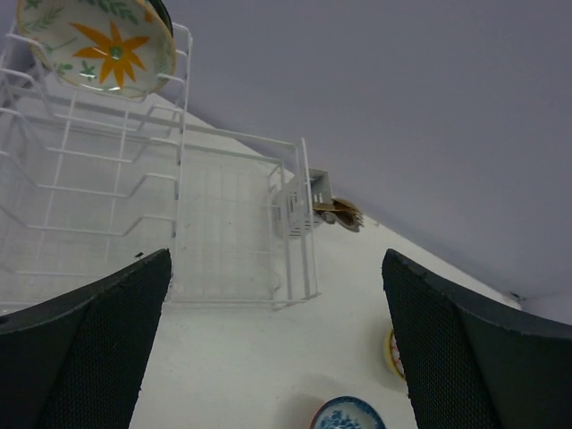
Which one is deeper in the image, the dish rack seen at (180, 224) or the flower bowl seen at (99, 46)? dish rack
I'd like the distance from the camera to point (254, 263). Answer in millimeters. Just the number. 585
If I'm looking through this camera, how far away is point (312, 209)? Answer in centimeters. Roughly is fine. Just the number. 50
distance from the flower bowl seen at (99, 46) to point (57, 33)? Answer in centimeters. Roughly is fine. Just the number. 4
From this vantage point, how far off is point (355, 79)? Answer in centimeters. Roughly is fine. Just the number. 51
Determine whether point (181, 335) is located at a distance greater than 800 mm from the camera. no
